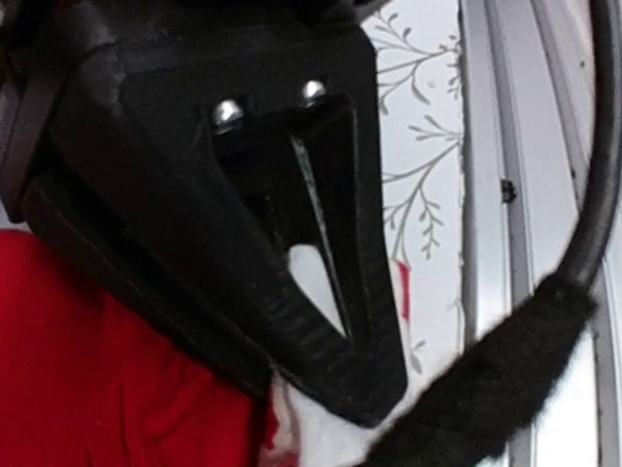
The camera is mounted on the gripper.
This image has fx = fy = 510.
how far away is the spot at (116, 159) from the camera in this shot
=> 6.9 cm
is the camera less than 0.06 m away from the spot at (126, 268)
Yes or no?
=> no
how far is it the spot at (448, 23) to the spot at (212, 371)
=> 18.1 cm
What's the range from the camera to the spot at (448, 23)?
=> 21.0 cm
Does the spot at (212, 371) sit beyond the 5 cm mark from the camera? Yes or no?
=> yes
